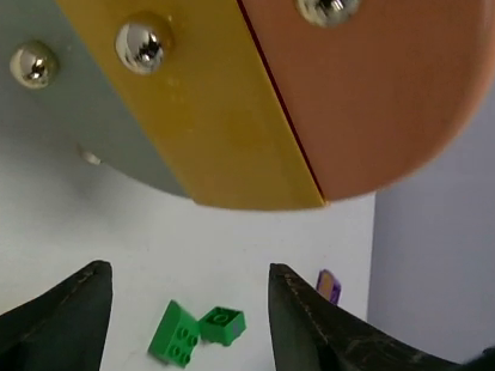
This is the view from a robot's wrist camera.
Suppose a sheet of paper hides the photo's left half. Would most of the pink-orange drawer at pixel 379,89 be hidden?

No.

To tow the pink-orange drawer at pixel 379,89 toward the nearer side edge of the picture, do you pull it left?

No.

